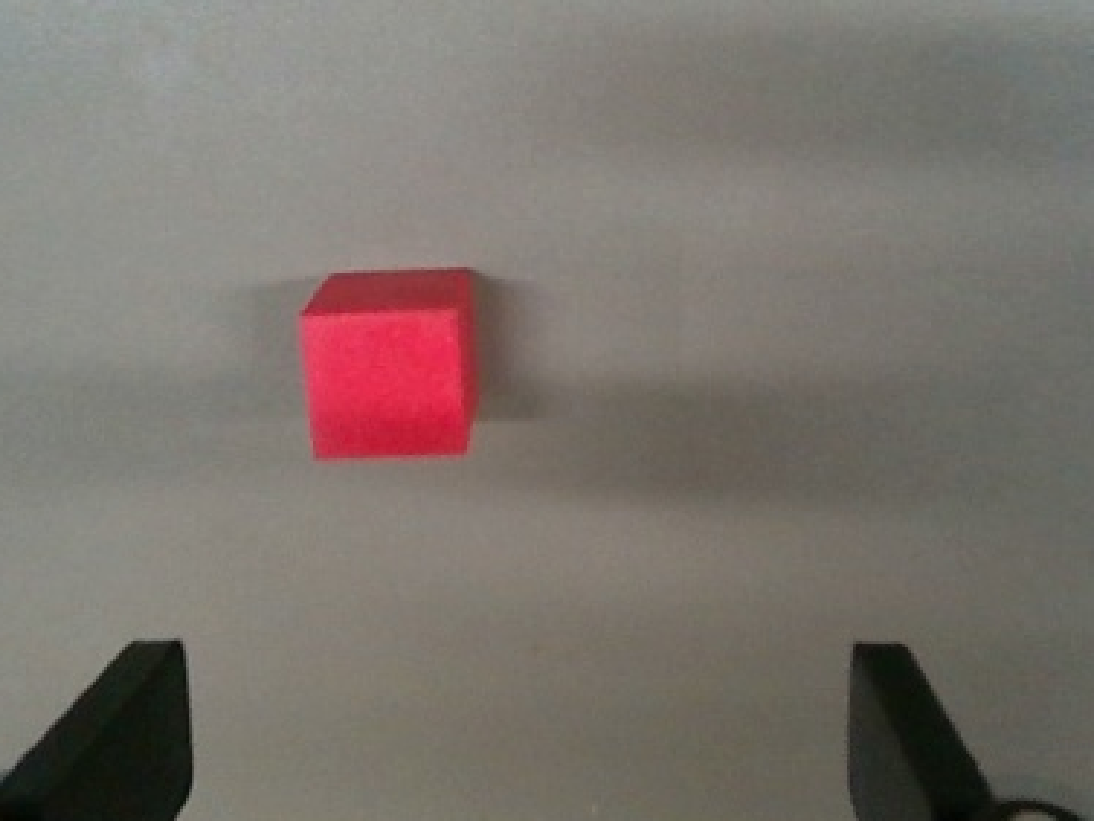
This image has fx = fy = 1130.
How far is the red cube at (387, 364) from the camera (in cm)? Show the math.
True span ≈ 3.4 cm
Edge pixels: (303, 364), (474, 364)
Apparent span = 474 - 303 = 171 px
Distance = focal length · true span / apparent span = 1130 · 3.4 / 171 = 22.5 cm
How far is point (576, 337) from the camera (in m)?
0.26
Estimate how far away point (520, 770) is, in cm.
29.3
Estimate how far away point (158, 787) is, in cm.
14.1
